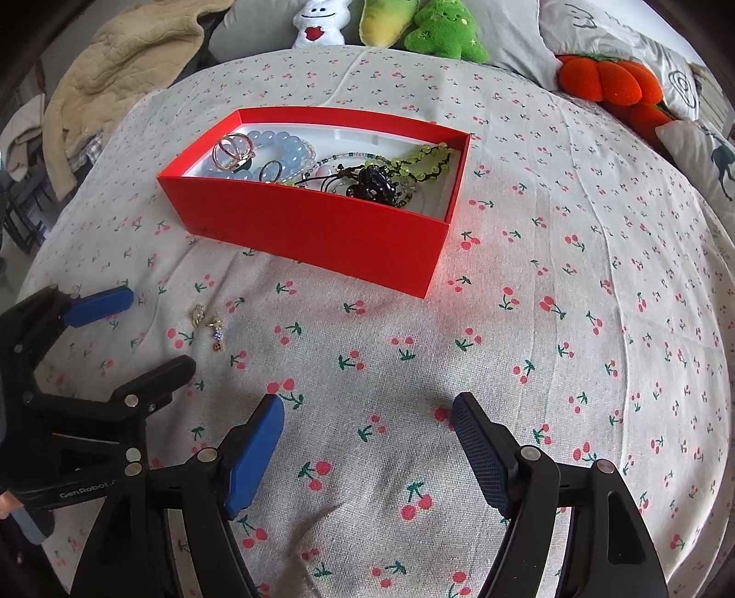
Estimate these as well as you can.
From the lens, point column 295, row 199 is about 11.3 centimetres away.
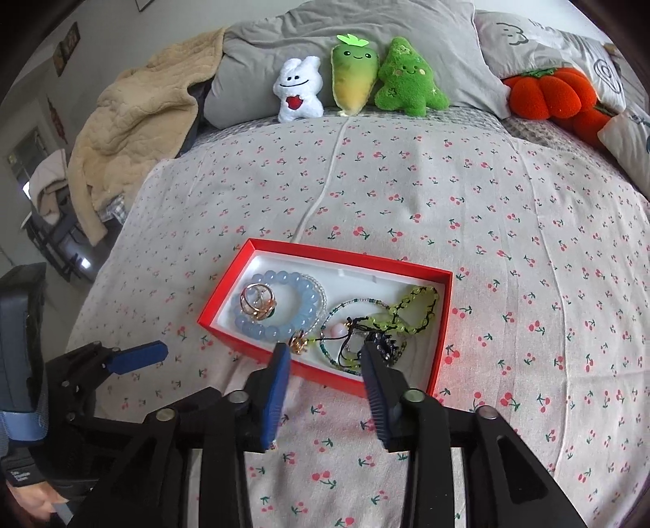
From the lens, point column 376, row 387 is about 8.2 centimetres away.
